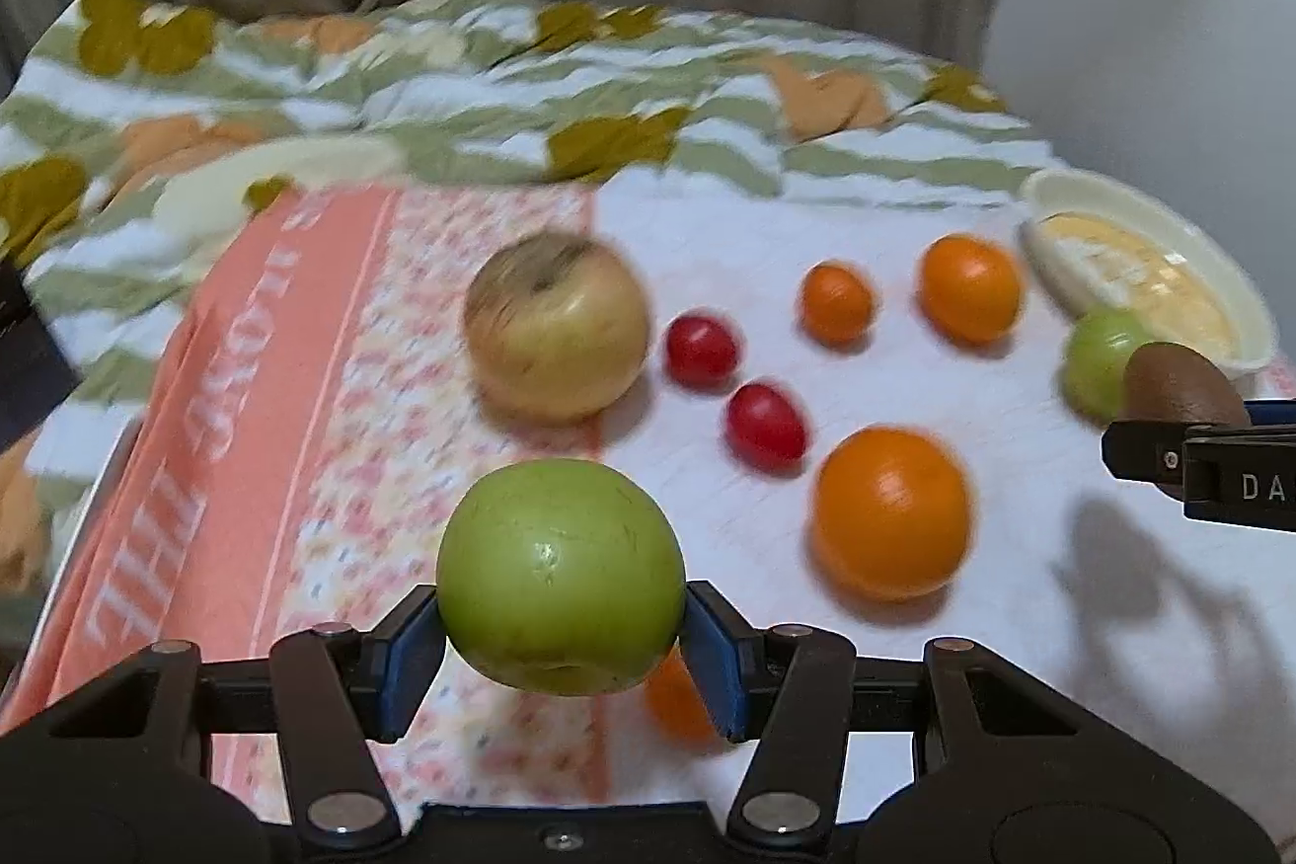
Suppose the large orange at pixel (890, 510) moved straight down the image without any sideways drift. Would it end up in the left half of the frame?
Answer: no
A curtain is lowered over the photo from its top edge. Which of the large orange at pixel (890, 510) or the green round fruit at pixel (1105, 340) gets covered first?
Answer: the green round fruit
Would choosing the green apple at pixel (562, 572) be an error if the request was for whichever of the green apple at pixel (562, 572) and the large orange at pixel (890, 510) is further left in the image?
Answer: no
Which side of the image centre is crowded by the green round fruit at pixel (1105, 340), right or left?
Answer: right
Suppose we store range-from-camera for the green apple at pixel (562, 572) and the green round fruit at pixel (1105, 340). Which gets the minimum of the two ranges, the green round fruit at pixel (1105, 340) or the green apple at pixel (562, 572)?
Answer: the green apple
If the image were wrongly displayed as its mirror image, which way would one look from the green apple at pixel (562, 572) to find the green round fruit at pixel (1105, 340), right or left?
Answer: left
